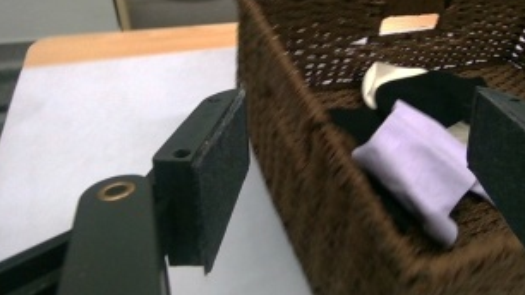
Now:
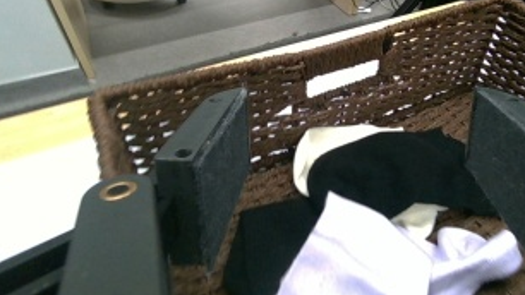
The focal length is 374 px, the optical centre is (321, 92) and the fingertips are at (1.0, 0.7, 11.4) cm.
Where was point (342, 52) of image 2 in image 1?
out of view
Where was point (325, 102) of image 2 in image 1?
[391, 41]
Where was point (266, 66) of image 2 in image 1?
out of view
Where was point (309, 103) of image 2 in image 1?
[380, 40]
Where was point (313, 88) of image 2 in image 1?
[385, 27]
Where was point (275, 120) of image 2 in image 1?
[352, 47]
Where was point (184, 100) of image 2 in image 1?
[292, 11]
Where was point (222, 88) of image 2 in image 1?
[322, 7]
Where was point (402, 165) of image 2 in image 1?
[453, 93]
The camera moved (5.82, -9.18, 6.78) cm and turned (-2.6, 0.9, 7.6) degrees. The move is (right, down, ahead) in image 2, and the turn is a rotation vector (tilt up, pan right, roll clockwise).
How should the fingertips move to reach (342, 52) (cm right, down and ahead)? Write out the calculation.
Same point in image 1: out of view, so can't triangulate
Estimated depth: about 31.5 cm
Right of the camera = (x - centre x) * depth / focal length = (342 - 321) * 31.5 / 374 = 1.8 cm
Down from the camera = (y - centre y) * depth / focal length = (52 - 92) * 31.5 / 374 = -3.4 cm
From the fingertips = (right, down, depth) - fingertips = (1.8, -3.4, 31.5) - (1.0, 0.7, 11.4) = (0.8, -4.1, 20.1) cm
If I closed now, would that point be between the fingertips? no
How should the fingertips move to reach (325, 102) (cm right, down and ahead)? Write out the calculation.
Same point in image 1: (391, 41)
Lens distortion: small
Without the rotation = (391, 41) rotated by (2.6, -0.9, -7.6) degrees = (377, 15)
Disparity in y = 15 - 102 = -87 px
Pixels from centre = 15 - 92 = -77 px
Depth = (focal length * move down - pixels from centre * move ahead) / disparity = (374 * (-9.18) - (-77) * 6.78) / (-87) = (-3433.32 - (-522.06)) / (-87) = -2911.26 / (-87) = 33.5 cm
Right of the camera = (x - centre x) * depth / focal length = (325 - 321) * 33.5 / 374 = 0.4 cm
Down from the camera = (y - centre y) * depth / focal length = (102 - 92) * 33.5 / 374 = 0.9 cm
From the fingertips = (right, down, depth) - fingertips = (0.4, 0.9, 33.5) - (1.0, 0.7, 11.4) = (-0.6, 0.2, 22.1) cm
If I closed now, would that point be between the fingertips? no
